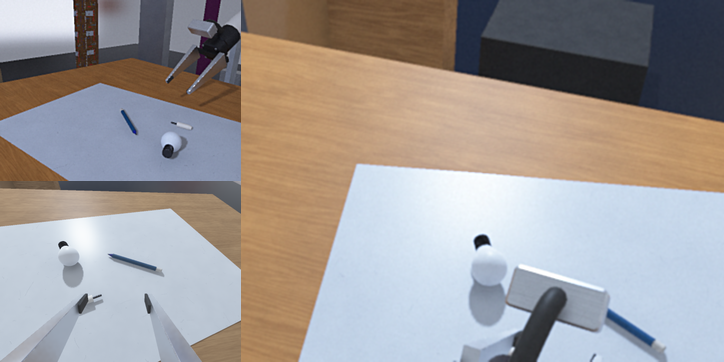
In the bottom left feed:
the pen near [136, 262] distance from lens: 0.231 m
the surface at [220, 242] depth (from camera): 0.293 m
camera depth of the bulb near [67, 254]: 0.204 m
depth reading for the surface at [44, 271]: 0.220 m
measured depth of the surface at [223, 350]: 0.156 m
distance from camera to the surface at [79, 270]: 0.225 m
